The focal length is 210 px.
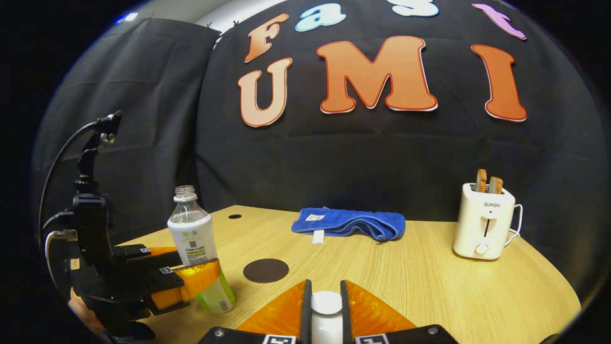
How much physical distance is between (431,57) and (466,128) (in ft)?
0.852

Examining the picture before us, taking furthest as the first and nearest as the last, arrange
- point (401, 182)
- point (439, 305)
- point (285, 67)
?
1. point (285, 67)
2. point (401, 182)
3. point (439, 305)

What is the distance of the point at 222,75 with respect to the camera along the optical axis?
94.2 cm

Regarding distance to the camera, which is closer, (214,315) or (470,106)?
(214,315)

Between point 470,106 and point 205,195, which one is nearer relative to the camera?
point 470,106

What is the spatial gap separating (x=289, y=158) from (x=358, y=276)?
0.531 m

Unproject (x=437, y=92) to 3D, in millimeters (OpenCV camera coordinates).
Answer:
(353, -264, 428)

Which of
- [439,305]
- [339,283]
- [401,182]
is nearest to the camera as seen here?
[439,305]

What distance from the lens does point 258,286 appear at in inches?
11.71

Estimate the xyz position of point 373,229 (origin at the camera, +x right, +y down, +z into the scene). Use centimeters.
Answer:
(17.6, 16.7, 48.0)

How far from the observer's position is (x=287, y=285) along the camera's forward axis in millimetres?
303

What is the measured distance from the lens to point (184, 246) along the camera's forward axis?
0.184 m

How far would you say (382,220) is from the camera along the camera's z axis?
0.481m

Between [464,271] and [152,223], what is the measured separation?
112.7 centimetres

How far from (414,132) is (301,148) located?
384 millimetres

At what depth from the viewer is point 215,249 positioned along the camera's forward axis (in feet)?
0.717

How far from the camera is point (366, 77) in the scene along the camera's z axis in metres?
0.543

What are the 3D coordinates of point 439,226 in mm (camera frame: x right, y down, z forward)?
(395, 175, 477)

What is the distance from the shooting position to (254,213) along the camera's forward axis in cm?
78.4

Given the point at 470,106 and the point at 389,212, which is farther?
the point at 389,212

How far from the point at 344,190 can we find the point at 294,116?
0.352 meters

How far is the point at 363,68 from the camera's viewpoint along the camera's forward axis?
1.783 feet

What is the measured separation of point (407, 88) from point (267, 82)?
55.9 centimetres
